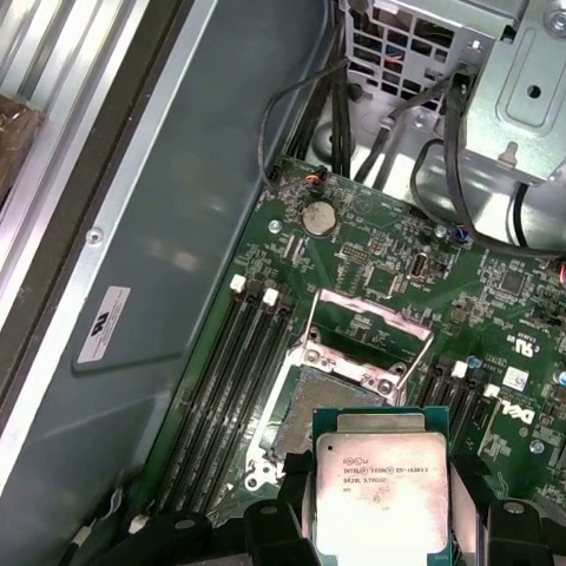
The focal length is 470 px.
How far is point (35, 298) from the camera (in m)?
0.133
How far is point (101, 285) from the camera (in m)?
0.156
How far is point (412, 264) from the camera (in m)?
0.283
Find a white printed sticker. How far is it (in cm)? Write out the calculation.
Position in the image: (110, 311)
Opposite edges: (88, 361), (120, 286)
Apparent size = sqrt((120 - 88)^2 + (361 - 286)^2) = 82 px
True size: about 3.0 cm
Depth = focal length * true size / apparent size = 470 * 3.0 / 82 = 17.2 cm
